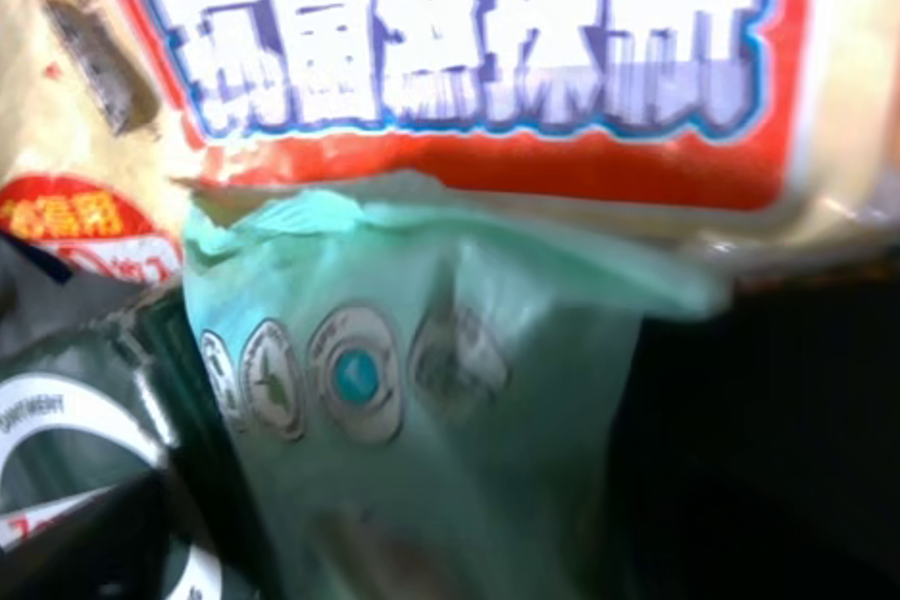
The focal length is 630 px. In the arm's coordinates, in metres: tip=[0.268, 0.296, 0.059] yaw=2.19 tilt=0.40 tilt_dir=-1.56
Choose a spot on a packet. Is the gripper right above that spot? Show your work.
Packet: pixel (418, 324)
Going straight down, the gripper lands at: (413, 507)
Offset right in the picture ~ 0.008 m
Offset up in the picture ~ 0.036 m
Picture right, in the arm's axes = (cos(yaw), sin(yaw)) = (cos(2.19), sin(2.19)) = (-0.580, 0.814)
Picture up, in the arm's axes = (-sin(yaw), cos(yaw)) = (-0.814, -0.580)
Move = offset right * picture right + offset up * picture up = 0.008 * (-0.580, 0.814) + 0.036 * (-0.814, -0.580) = (-0.034, -0.014) m
Target = tip + move = (0.268, 0.296) + (-0.034, -0.014) = (0.234, 0.282) m
Distance to move = sqrt((-0.034)**2 + (-0.014)**2) = 0.037 m
Lined up (within 0.02 m)? 0.037 >= 0.02, so no
